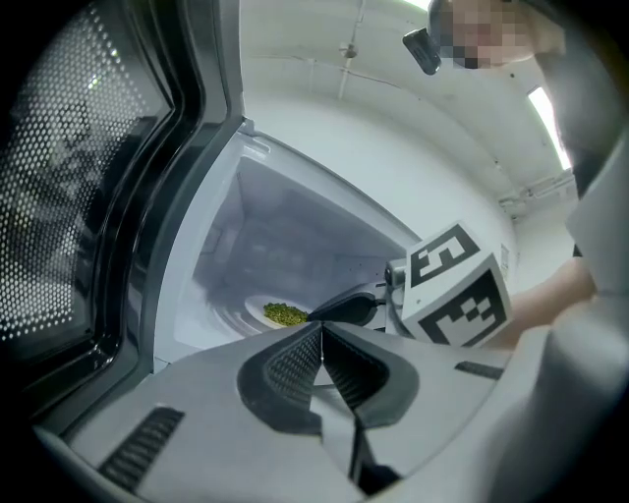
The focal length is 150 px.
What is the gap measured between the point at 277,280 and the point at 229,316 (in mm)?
212

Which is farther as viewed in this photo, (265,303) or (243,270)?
(243,270)

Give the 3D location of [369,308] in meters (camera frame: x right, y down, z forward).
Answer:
(0.062, 0.067, 0.161)

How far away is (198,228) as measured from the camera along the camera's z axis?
0.10m

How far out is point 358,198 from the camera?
164 mm

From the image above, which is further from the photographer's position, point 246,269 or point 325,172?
point 246,269

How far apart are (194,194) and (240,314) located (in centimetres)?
16.5

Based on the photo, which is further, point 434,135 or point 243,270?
point 434,135

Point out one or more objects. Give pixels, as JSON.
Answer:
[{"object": "open door", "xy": [88, 195]}]

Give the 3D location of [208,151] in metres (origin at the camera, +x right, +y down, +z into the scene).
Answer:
(-0.077, -0.072, 0.080)

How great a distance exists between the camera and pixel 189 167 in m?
0.07

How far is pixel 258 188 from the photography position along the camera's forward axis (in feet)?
0.55

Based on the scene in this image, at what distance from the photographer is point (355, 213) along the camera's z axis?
0.534 feet

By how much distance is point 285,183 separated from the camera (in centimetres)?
13.9

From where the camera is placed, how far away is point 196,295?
0.16 m

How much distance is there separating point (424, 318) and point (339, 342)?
54mm

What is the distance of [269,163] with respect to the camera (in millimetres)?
124

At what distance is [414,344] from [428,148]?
7.474ft
